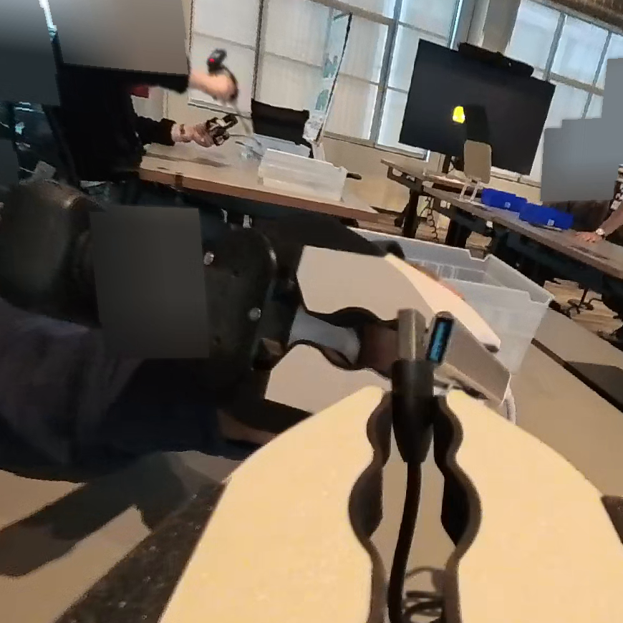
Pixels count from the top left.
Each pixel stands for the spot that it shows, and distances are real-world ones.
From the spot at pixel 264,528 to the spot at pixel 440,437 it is 0.048 meters.
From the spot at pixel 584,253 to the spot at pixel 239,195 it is 1.650 meters.
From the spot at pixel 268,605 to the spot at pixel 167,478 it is 0.329 meters.
